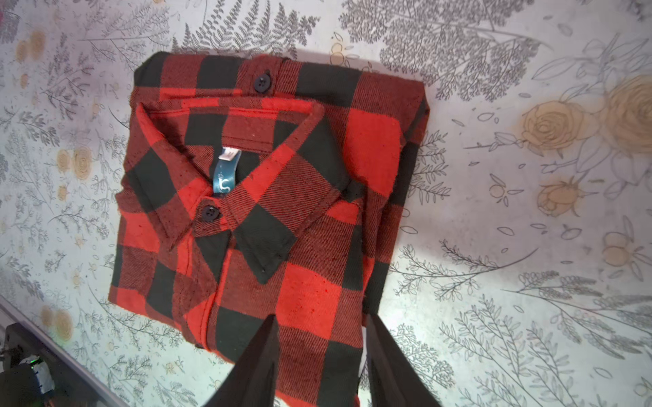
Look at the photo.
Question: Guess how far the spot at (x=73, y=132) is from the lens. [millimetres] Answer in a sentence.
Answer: The camera is separated from the spot at (x=73, y=132) by 289 millimetres.

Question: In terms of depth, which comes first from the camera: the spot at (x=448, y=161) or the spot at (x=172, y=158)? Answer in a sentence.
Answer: Comparing how far the spot at (x=448, y=161) and the spot at (x=172, y=158) are from the camera, the nearer is the spot at (x=448, y=161).

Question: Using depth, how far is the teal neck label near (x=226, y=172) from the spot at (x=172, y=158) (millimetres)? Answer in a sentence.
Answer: distance from the teal neck label near (x=226, y=172) to the spot at (x=172, y=158) is roughly 50 millimetres

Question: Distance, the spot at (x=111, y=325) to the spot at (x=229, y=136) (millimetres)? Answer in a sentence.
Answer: The spot at (x=229, y=136) lies at a distance from the spot at (x=111, y=325) of about 278 millimetres.

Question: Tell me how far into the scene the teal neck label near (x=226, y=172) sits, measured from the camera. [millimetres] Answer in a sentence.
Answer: Seen from the camera, the teal neck label near (x=226, y=172) lies at a depth of 161 millimetres.

